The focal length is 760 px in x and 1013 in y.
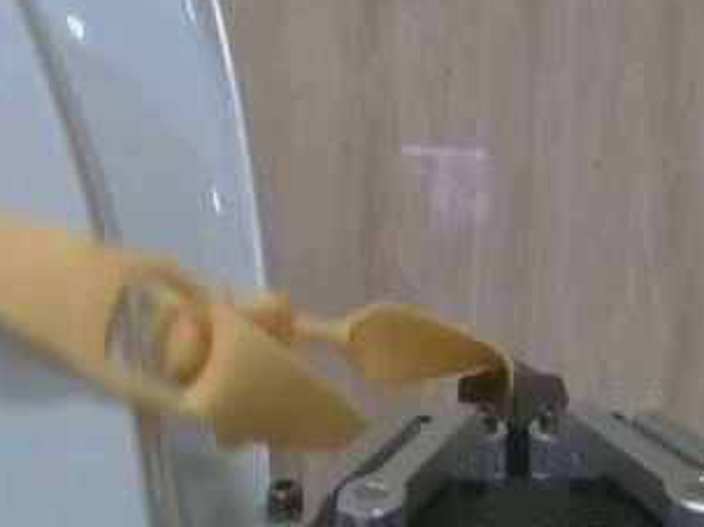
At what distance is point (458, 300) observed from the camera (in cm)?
45.6

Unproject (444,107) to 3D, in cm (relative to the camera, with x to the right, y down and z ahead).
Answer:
(5.9, -7.3, 45.8)

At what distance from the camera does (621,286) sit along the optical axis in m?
0.438

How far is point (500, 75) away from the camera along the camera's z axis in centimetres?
45.3

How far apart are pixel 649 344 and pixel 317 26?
0.255 metres

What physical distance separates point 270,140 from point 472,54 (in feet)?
0.433

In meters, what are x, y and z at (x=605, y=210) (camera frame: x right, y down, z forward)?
(0.157, -0.025, 0.441)

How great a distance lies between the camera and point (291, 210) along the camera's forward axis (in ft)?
1.544

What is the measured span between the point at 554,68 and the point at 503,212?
0.076 meters

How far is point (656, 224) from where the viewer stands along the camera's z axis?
437 mm

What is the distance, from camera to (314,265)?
0.468 m

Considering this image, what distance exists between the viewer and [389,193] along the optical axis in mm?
462

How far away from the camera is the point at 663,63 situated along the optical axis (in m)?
0.440

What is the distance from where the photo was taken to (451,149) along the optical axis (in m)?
0.456

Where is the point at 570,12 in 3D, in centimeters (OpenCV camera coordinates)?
(13.9, -12.0, 45.0)
